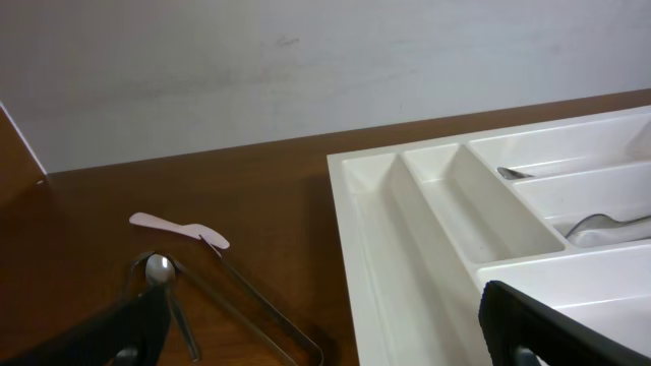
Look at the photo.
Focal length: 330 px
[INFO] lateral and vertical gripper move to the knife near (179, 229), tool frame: 7.5 in to the left, 6.6 in down
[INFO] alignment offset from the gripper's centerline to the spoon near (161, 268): 6.8 in to the left, 6.2 in down
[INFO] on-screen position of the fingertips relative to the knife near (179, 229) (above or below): below
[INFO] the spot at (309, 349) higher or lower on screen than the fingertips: lower
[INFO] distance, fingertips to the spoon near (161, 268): 12.0 in
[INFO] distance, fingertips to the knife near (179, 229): 15.0 in
